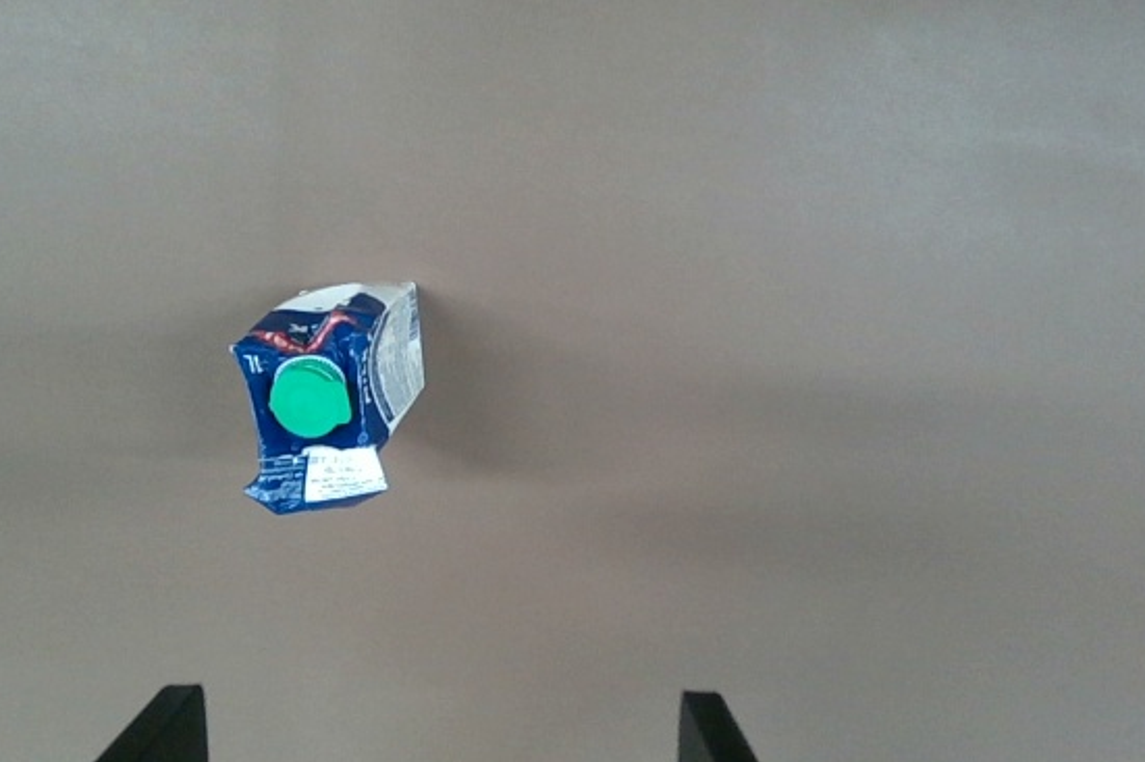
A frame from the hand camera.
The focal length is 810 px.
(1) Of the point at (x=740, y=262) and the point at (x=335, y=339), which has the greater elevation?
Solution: the point at (x=335, y=339)
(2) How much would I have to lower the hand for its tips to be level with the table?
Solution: approx. 0.372 metres
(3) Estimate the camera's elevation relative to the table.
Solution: approx. 0.514 metres
